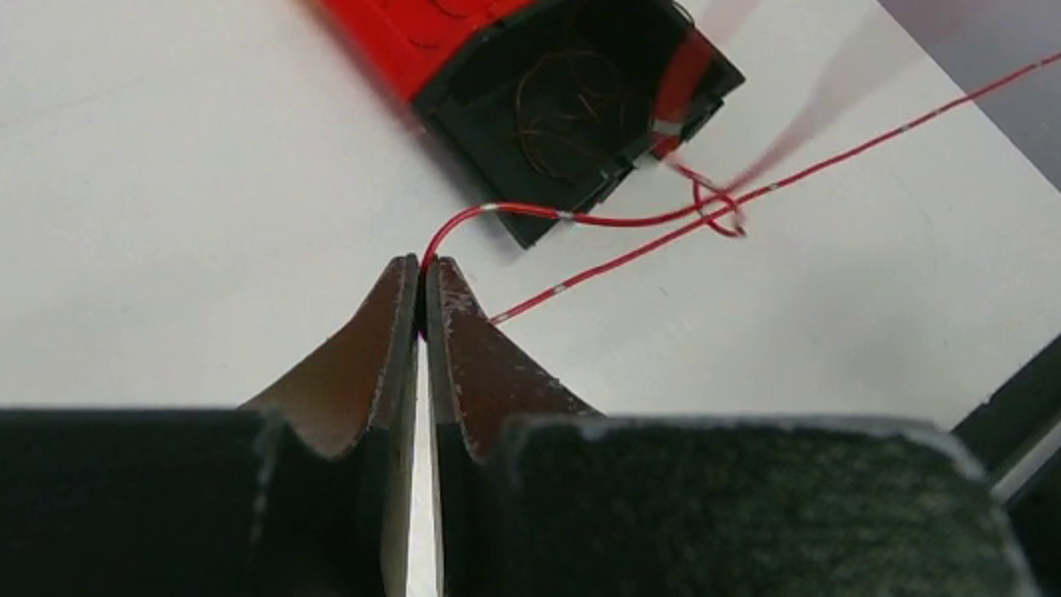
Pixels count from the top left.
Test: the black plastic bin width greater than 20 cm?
no
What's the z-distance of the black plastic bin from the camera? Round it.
55 cm
